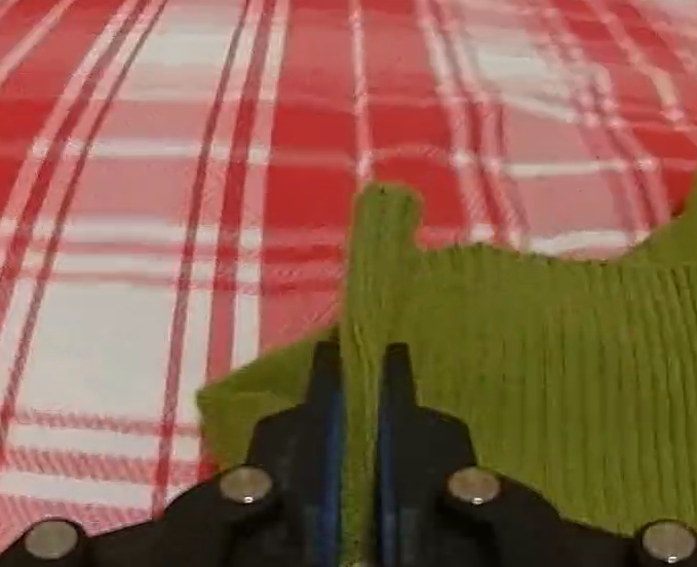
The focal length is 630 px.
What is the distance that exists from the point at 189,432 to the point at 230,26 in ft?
0.708

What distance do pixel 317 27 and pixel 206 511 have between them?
27.5cm

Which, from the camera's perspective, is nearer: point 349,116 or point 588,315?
point 588,315

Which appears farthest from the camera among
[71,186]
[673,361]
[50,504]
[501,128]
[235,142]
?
[501,128]

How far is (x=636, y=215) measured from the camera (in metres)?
0.226

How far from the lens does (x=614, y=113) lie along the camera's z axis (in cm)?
27.2

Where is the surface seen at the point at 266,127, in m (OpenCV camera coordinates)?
(-0.032, -0.060, 0.237)

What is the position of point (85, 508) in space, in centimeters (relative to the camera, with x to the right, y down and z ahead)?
(-6.5, 5.8, 14.1)

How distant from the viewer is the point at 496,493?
0.079 meters

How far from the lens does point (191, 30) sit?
0.941 feet

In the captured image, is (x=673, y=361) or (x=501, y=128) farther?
(x=501, y=128)

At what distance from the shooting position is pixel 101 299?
179mm

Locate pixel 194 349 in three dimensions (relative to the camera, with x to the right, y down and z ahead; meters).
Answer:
(-0.044, 0.019, 0.174)

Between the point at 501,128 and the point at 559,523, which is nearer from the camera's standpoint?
the point at 559,523

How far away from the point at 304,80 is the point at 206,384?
151 millimetres

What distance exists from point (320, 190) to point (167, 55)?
0.376 feet

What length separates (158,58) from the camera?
26.7 cm

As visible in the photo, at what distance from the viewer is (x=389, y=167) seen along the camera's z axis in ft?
0.748

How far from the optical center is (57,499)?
0.140 metres

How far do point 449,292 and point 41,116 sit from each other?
0.585 feet

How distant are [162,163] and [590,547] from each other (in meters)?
0.191

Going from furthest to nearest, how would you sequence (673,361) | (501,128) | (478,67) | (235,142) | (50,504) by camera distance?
(478,67), (501,128), (235,142), (673,361), (50,504)

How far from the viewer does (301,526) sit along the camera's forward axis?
0.076m
